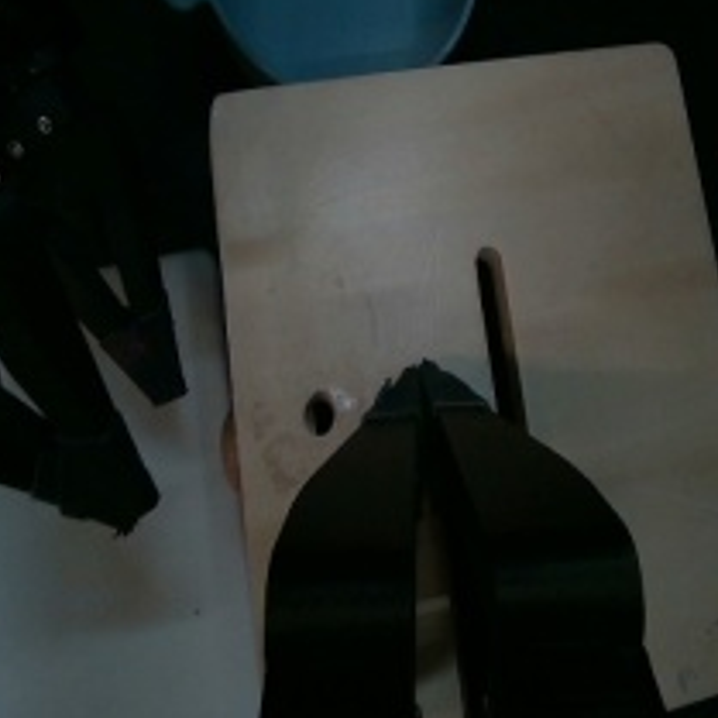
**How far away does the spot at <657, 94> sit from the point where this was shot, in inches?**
6.0 inches

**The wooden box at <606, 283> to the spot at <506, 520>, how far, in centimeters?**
8.7 centimeters

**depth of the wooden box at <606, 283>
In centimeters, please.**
14.4 centimeters

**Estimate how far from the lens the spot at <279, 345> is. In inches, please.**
5.3 inches

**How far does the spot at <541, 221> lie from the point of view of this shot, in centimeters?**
14.4 centimeters

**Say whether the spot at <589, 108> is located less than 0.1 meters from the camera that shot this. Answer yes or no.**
no

